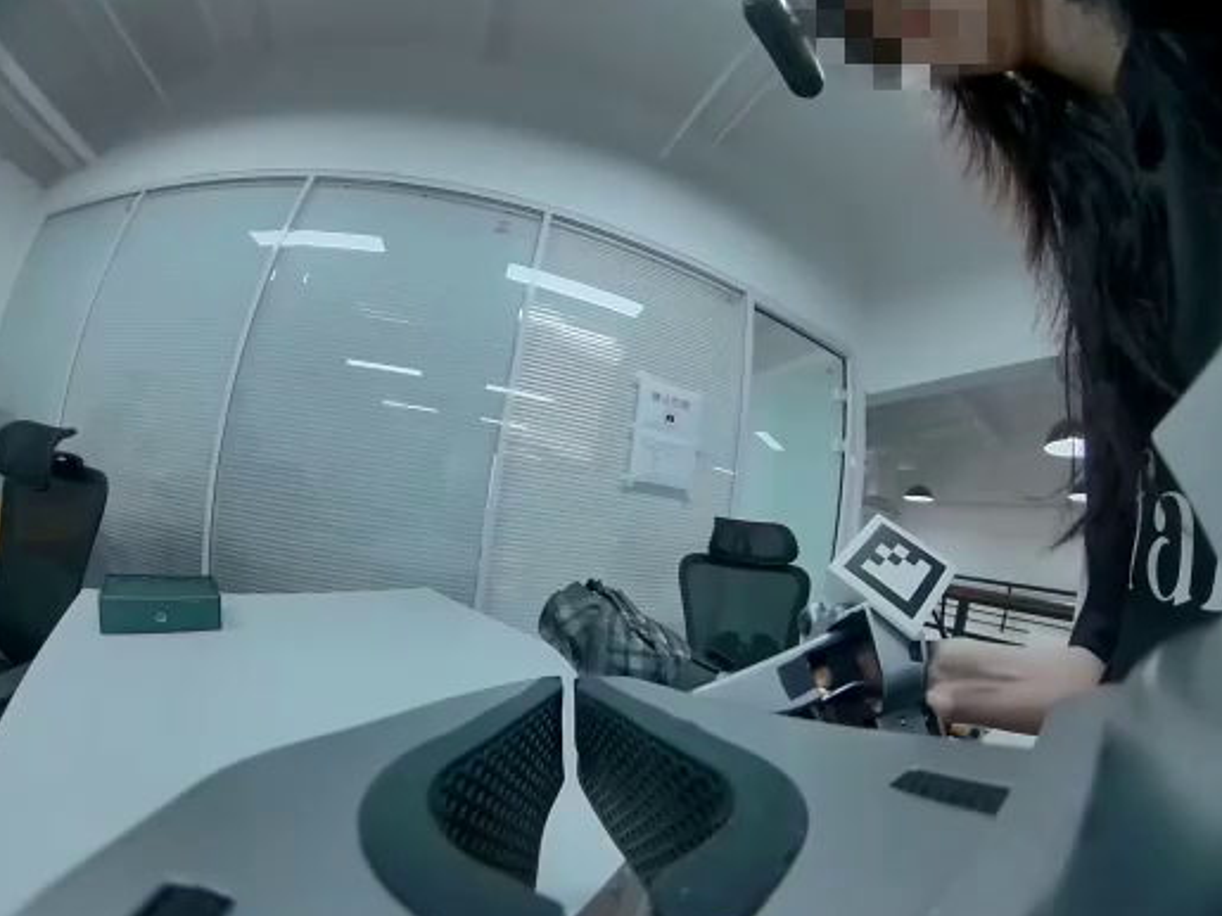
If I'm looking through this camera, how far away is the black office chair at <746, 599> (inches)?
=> ~45.0 inches
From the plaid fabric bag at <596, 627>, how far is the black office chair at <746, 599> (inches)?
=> ~44.2 inches
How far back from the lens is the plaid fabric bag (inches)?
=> ~9.2 inches
